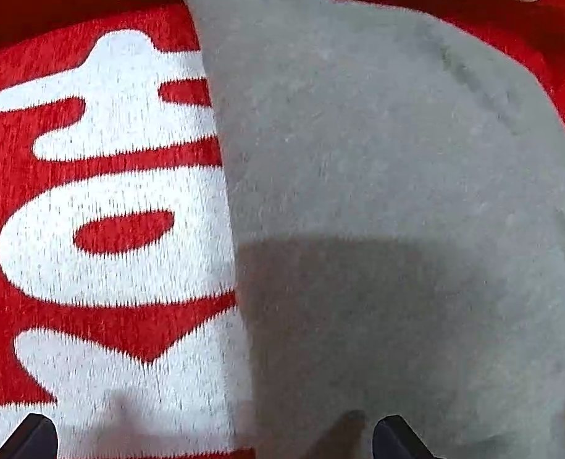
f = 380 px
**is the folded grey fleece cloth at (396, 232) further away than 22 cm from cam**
no

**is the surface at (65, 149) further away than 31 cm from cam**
no

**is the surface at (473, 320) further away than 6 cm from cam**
yes

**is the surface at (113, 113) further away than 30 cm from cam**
no

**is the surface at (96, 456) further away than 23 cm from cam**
no

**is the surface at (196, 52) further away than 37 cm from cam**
no

